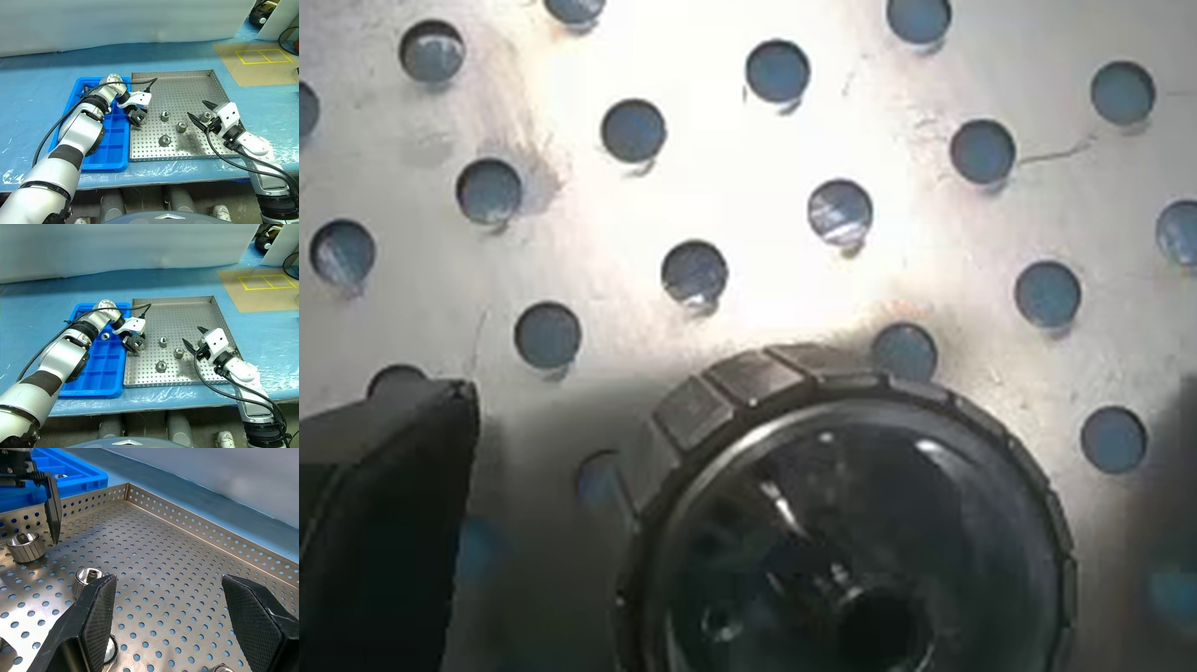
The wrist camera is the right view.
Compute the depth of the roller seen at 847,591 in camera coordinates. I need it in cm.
9.3cm.
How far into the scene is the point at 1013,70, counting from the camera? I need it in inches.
The depth is 4.8in.
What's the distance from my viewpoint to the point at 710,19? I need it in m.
Around 0.123m.
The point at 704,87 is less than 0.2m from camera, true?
yes
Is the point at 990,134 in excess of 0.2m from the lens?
no
